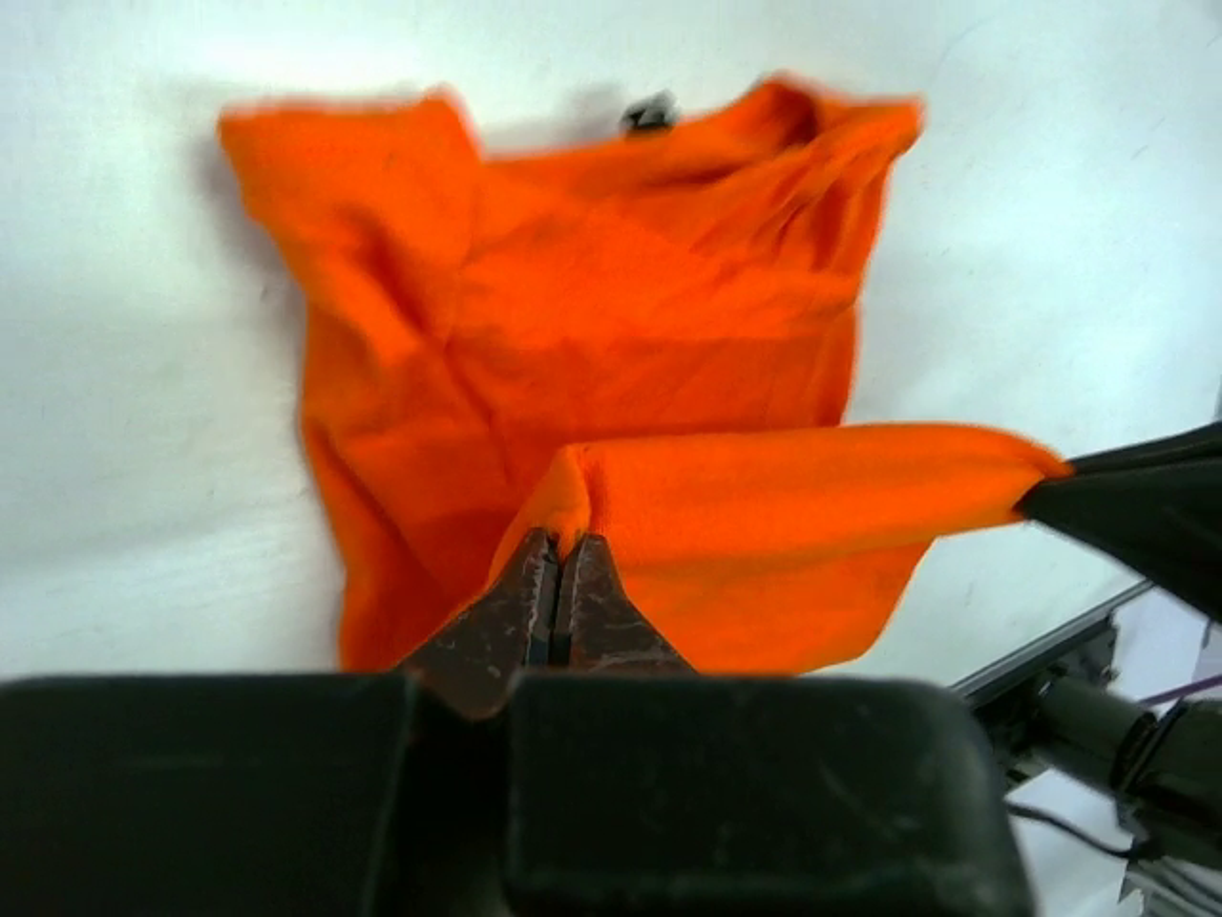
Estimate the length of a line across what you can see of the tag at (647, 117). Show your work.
Actual size ≈ 1.6 cm
Edge pixels: (621, 128), (672, 107)
Size in the image = √((672 - 621)² + (128 - 107)²) = 55 px
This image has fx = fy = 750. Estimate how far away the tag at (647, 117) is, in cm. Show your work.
Depth = focal length × actual size / size in the image = 750 × 1.6 / 55 = 21.8 cm
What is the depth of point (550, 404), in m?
0.234
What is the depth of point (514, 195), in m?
0.200
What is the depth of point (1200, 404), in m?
0.550
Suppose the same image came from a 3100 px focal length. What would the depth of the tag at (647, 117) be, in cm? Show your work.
Depth = focal length × actual size / size in the image = 3100 × 1.6 / 55 = 90.2 cm
